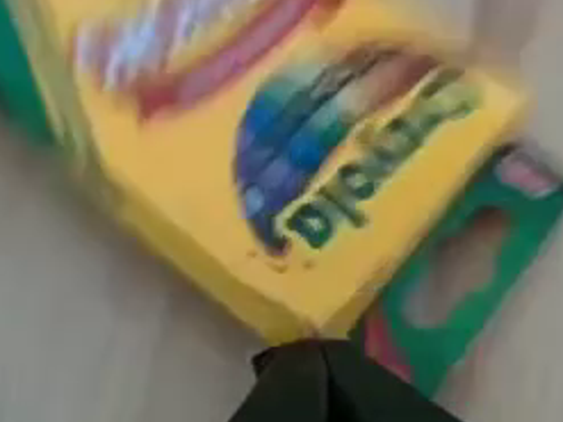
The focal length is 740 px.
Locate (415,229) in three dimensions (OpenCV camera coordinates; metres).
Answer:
(0.021, 0.003, 0.119)

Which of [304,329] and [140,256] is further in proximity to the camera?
[140,256]

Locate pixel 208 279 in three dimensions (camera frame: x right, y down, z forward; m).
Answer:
(-0.012, 0.011, 0.116)

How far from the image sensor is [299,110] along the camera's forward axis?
12.7 cm

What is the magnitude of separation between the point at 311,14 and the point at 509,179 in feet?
0.160

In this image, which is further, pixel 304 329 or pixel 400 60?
pixel 400 60

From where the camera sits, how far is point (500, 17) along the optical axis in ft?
0.526

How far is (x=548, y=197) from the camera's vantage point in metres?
0.142

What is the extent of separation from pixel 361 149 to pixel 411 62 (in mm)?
21

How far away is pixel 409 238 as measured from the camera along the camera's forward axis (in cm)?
11.9

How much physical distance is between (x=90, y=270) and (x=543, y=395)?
3.30 inches

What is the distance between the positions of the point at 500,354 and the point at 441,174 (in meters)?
0.035

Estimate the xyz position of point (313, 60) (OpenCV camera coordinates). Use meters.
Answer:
(0.006, -0.027, 0.132)

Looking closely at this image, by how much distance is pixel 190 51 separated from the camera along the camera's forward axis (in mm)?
131

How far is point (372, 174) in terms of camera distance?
0.122 m

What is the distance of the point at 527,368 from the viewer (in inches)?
5.18

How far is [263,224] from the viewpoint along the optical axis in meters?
0.117

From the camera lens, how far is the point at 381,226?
118mm

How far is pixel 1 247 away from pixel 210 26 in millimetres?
56

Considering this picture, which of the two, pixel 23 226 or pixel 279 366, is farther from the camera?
pixel 23 226
